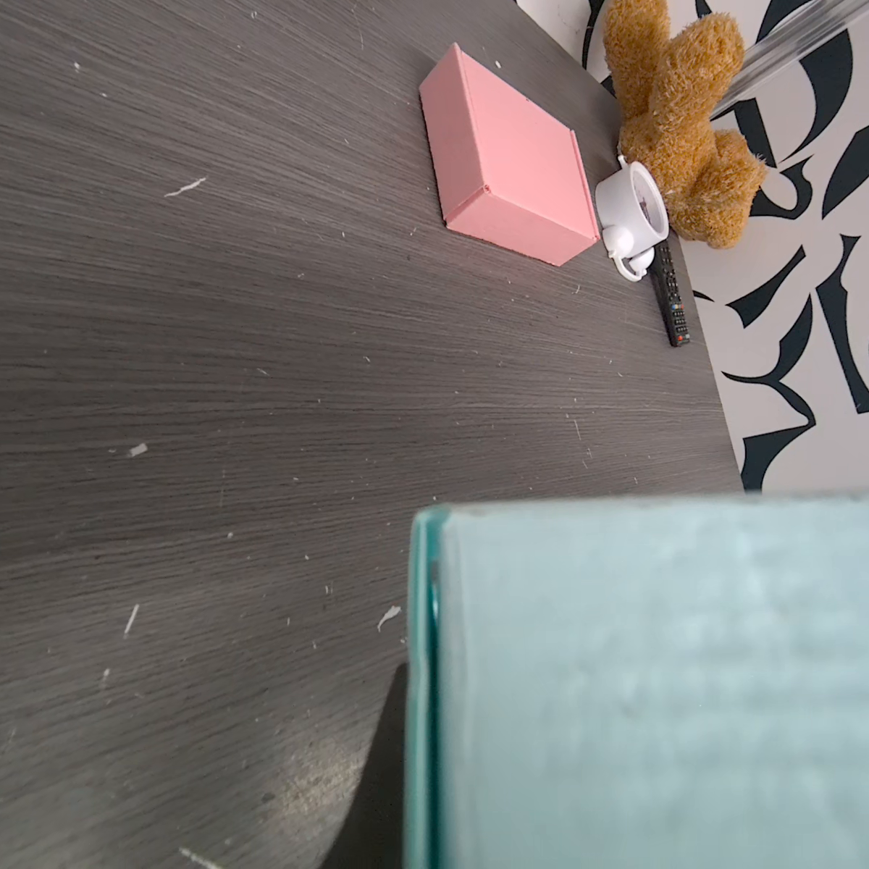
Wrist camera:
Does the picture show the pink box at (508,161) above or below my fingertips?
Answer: above
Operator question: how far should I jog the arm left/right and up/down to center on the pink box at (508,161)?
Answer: 5.4cm right, then 8.4cm up
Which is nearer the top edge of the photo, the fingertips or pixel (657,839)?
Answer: the fingertips
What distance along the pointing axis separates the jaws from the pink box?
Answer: 32.1cm
